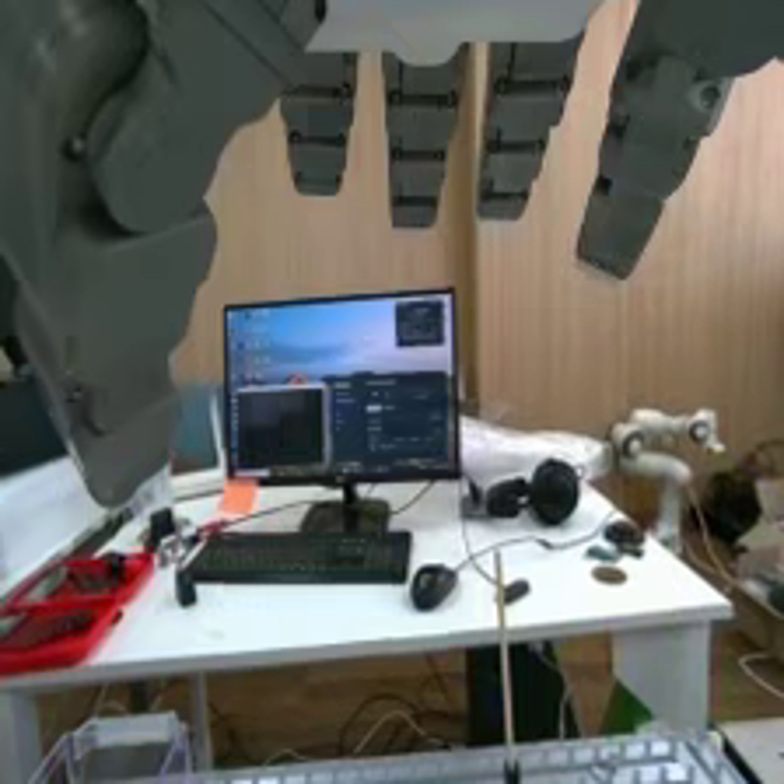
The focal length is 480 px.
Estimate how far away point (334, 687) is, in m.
1.720
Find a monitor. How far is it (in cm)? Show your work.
Pixel: (344, 393)
Edges: (225, 407), (456, 407)
Size in the image = 456 - 225 = 231 px
Real size ≈ 52.0 cm
Depth = focal length · real size / size in the image = 480 · 52.0 / 231 = 108.1 cm
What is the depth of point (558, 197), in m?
2.470
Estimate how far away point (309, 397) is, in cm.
107.2
